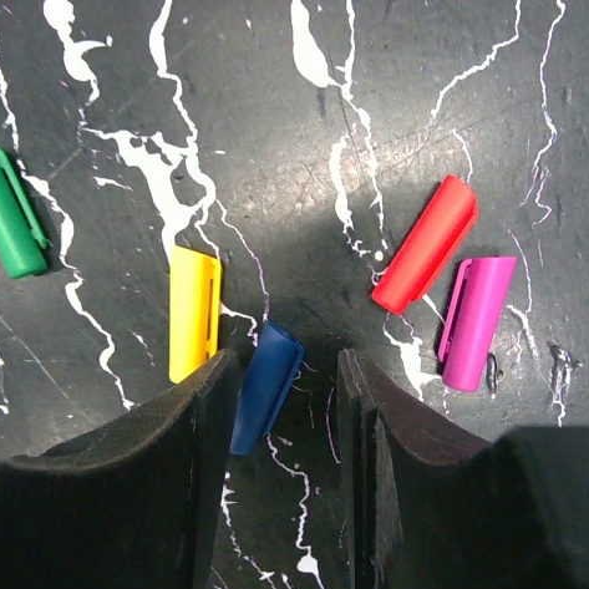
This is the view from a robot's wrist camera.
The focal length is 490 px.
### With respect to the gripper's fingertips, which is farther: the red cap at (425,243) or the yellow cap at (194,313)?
red cap

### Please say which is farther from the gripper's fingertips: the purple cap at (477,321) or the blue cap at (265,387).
purple cap

